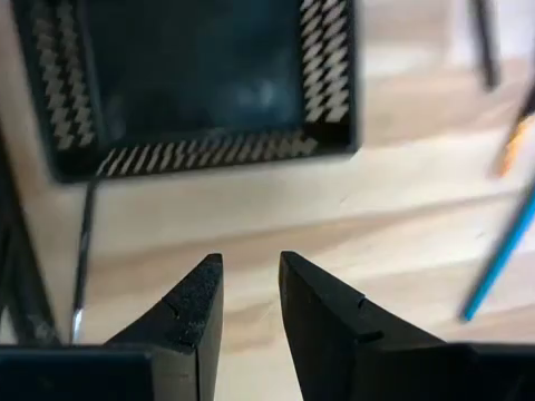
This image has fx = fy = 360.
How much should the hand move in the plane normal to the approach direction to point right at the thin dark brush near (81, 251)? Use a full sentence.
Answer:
To line the gripper up with the thin dark brush near (81, 251) in its own frame, it should move 0.102 m to the left and 0.057 m down.
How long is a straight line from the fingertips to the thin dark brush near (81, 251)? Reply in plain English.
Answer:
Straight-line range from the fingertips to the thin dark brush near (81, 251): 0.167 m.
